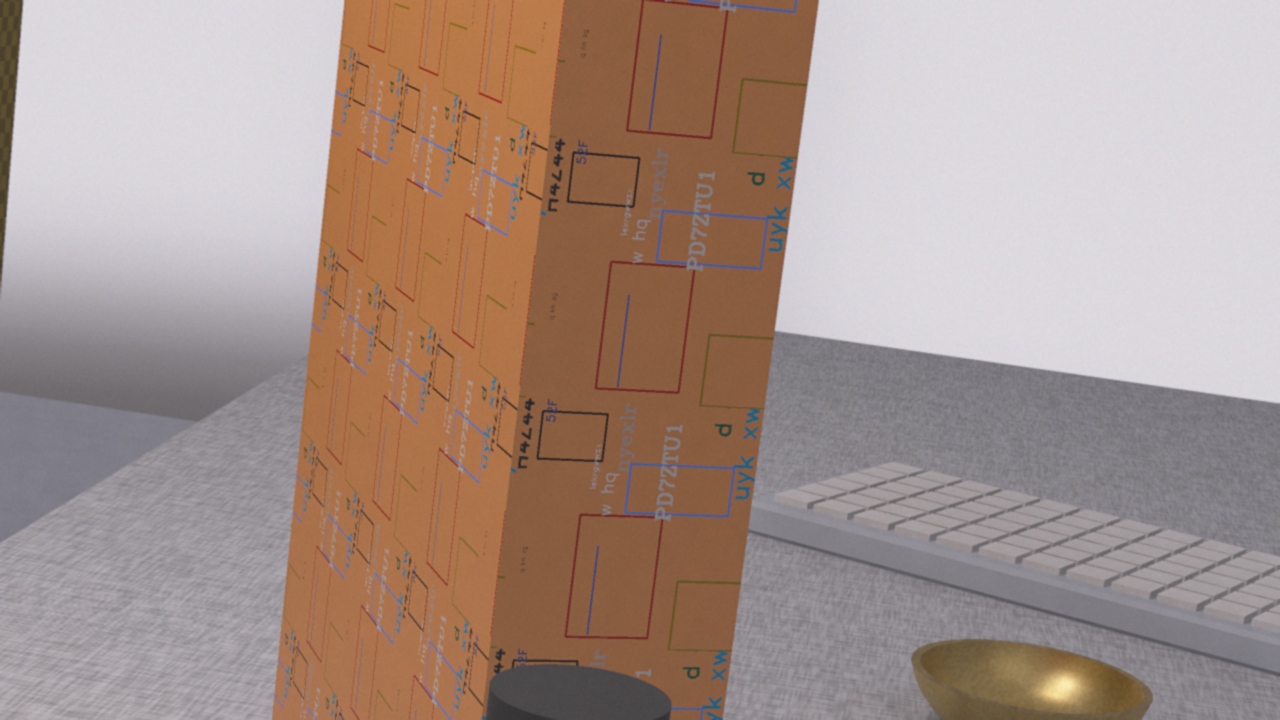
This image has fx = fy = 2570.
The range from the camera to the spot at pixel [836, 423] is 133 cm.
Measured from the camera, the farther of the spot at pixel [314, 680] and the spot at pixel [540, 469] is the spot at pixel [314, 680].
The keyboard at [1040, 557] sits 102 cm from the camera.
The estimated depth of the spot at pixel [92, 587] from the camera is 88 cm.
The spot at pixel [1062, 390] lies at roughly 151 cm from the camera.
